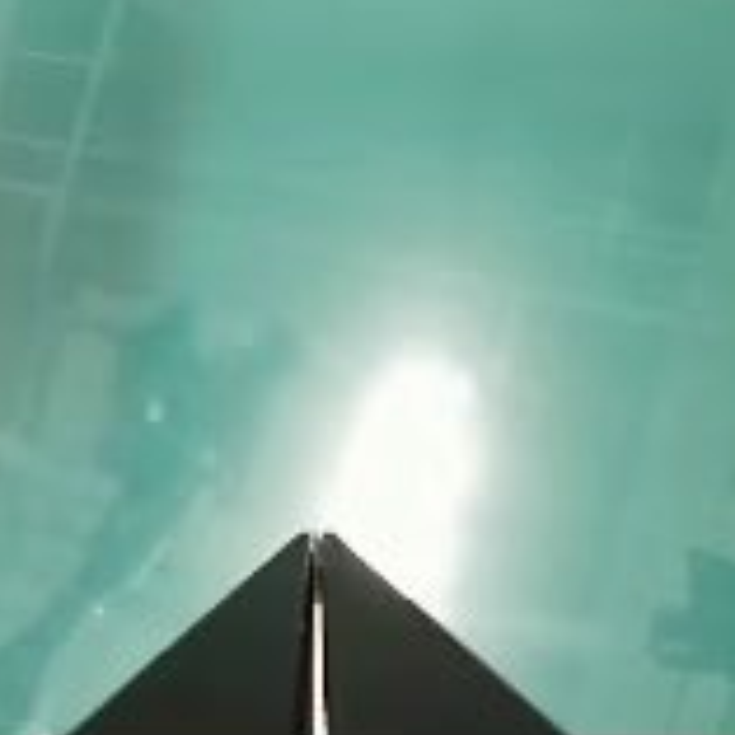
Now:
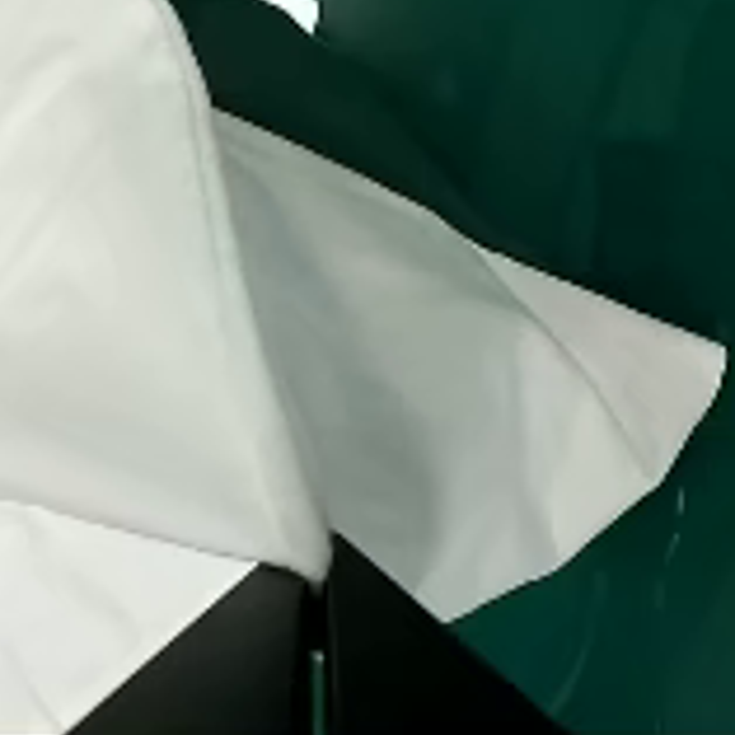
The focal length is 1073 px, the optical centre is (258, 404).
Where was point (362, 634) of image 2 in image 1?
on the gripper
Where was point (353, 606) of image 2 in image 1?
on the gripper
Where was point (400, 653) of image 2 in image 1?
on the gripper
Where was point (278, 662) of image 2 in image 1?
on the gripper
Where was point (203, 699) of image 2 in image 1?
on the gripper
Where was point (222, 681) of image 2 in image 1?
on the gripper
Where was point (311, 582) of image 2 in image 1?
on the gripper
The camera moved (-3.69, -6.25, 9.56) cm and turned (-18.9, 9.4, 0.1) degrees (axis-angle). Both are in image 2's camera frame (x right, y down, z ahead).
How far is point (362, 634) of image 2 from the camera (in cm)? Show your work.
In image 1: it moves with the camera, so can't triangulate
Depth ≈ 12.7 cm
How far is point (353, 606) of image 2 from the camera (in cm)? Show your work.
In image 1: it moves with the camera, so can't triangulate
Depth ≈ 13.6 cm
